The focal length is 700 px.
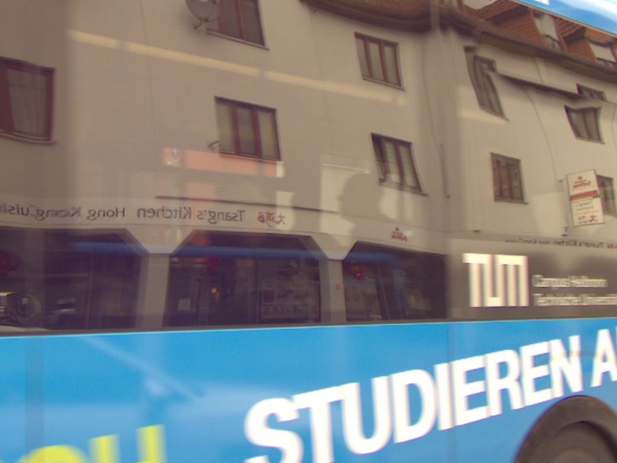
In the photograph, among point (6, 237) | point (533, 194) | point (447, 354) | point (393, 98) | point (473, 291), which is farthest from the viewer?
point (393, 98)

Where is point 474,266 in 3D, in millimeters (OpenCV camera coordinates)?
(713, 157, 3310)

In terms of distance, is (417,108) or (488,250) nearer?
(488,250)

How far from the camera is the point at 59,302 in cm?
254

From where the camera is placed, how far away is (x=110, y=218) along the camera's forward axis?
2797 millimetres

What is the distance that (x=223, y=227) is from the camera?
2040mm

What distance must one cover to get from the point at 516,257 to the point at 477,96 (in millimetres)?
1475

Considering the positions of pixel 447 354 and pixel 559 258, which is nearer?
pixel 447 354

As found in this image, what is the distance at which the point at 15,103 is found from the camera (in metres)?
3.77

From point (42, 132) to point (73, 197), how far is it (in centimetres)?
118

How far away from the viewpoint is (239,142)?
213 centimetres

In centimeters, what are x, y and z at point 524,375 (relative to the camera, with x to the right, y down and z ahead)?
(83, 55, 297)

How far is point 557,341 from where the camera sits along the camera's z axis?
3169 mm

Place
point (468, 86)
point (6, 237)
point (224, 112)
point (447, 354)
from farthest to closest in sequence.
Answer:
point (468, 86) > point (6, 237) > point (447, 354) > point (224, 112)

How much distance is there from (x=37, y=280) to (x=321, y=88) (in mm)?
2475

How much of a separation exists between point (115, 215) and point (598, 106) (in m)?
4.56

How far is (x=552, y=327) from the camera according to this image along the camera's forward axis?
3139mm

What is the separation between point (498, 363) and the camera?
2.89 meters

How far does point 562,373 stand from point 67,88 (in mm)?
2546

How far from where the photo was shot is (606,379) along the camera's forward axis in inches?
134

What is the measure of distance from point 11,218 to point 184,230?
1375mm

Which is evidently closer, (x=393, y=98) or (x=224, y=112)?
(x=224, y=112)

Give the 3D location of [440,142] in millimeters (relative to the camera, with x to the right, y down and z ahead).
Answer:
(974, -652, 5758)
